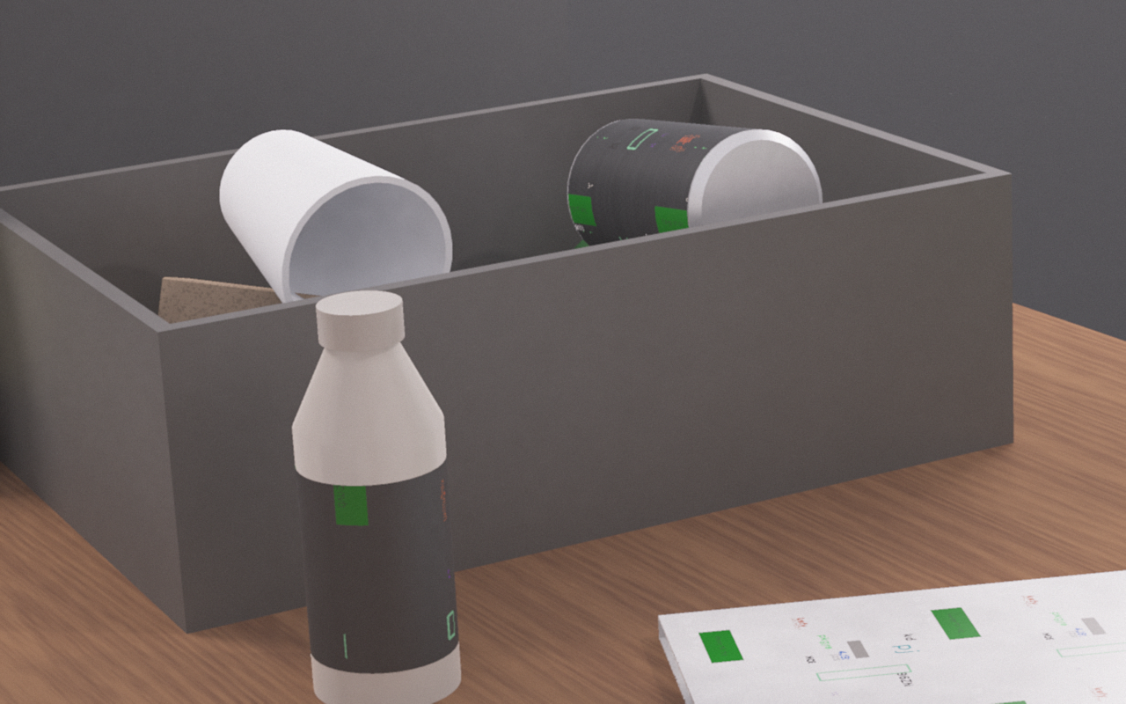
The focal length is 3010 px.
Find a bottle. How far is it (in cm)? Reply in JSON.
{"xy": [375, 514], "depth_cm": 104.4}
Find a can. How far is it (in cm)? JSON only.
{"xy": [683, 178], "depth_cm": 127.7}
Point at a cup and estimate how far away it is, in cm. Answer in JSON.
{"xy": [341, 231], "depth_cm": 131.2}
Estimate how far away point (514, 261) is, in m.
1.177
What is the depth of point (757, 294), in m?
1.226
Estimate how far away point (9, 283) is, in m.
1.285
